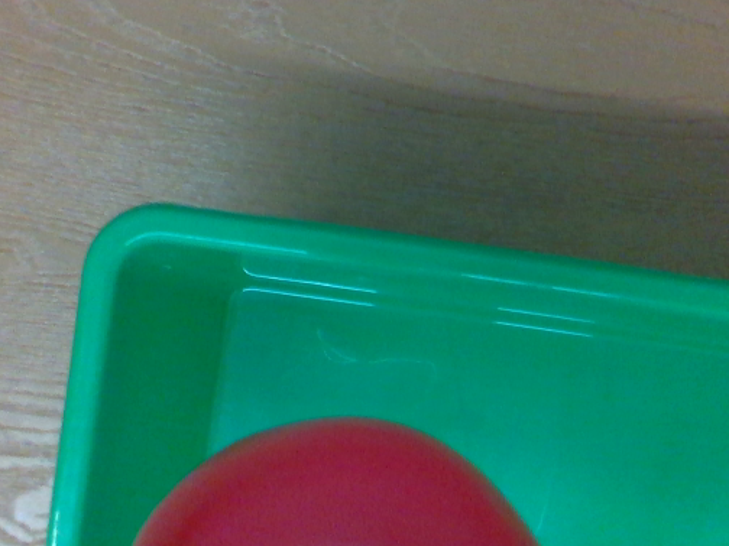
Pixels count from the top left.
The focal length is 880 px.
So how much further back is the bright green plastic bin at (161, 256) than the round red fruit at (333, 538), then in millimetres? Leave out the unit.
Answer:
178
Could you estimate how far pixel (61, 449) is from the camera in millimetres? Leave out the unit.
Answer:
296
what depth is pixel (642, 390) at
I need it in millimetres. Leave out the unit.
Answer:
418
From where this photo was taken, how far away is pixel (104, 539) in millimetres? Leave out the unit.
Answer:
315
